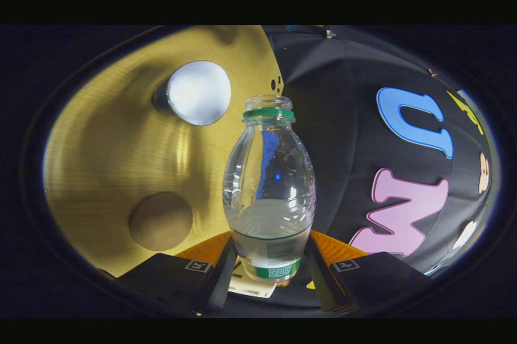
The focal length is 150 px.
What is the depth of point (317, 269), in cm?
8.1
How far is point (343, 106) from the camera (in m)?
0.429
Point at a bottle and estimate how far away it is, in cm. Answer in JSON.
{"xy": [268, 177], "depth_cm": 8.4}
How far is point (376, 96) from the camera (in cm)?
34.8
